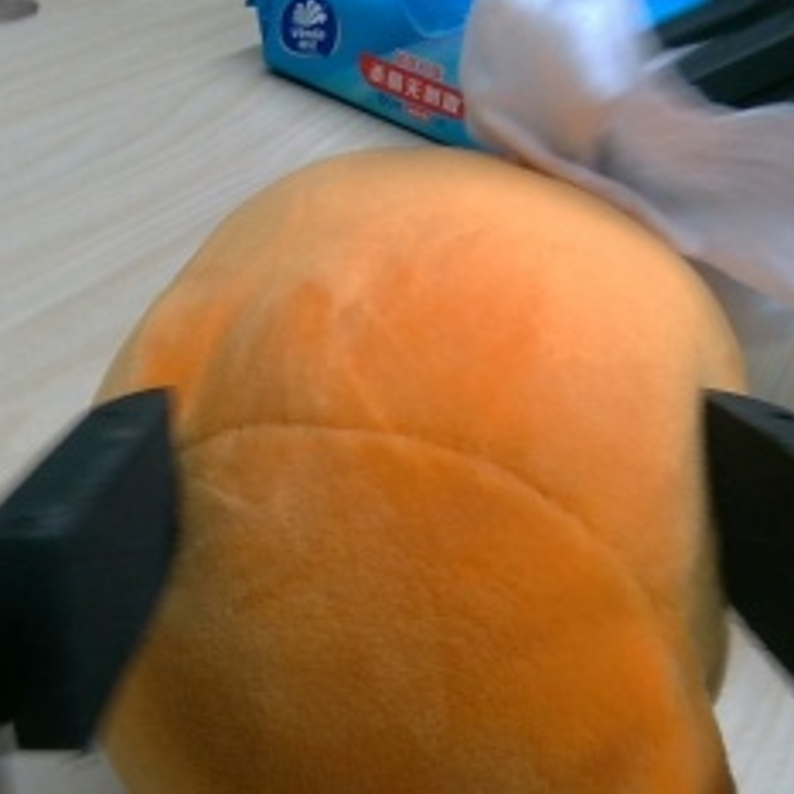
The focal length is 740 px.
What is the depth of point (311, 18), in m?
0.344
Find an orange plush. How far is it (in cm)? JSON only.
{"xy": [434, 342], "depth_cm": 8.4}
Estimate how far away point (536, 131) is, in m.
0.108
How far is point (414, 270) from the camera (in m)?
0.088
